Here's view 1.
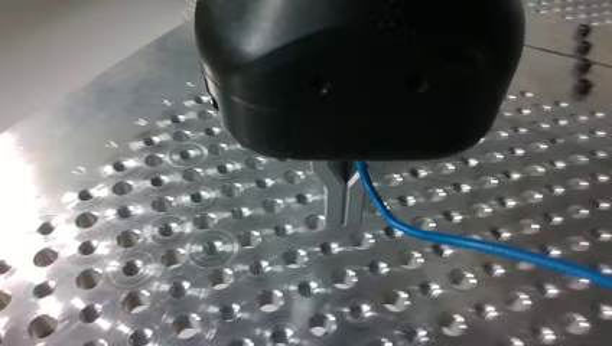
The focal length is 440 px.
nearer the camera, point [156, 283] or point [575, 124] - Point [156, 283]
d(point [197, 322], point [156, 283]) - 0.022 metres
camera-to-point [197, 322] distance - 0.147 metres
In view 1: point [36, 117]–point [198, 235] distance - 0.114 metres
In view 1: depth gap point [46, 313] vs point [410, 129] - 0.058 metres
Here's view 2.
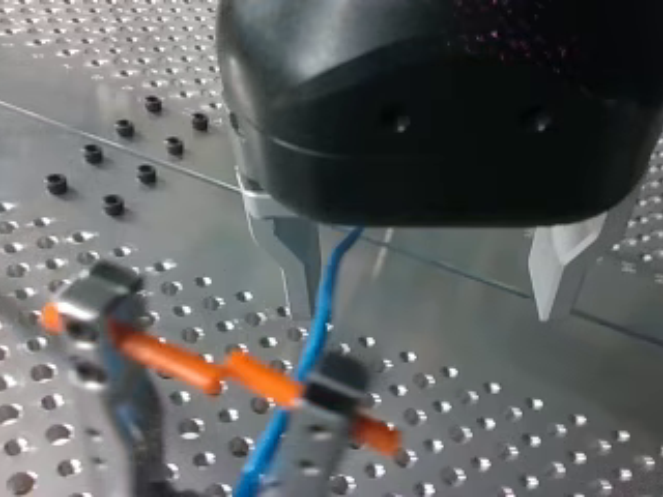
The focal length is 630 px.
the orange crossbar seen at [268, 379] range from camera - 0.066 metres
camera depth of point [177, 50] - 0.446 metres
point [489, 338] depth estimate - 0.300 metres
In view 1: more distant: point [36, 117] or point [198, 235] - Point [36, 117]
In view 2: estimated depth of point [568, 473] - 0.252 metres
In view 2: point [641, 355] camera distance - 0.310 metres
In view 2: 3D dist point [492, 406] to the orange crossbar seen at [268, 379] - 0.226 metres
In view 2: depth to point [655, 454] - 0.266 metres
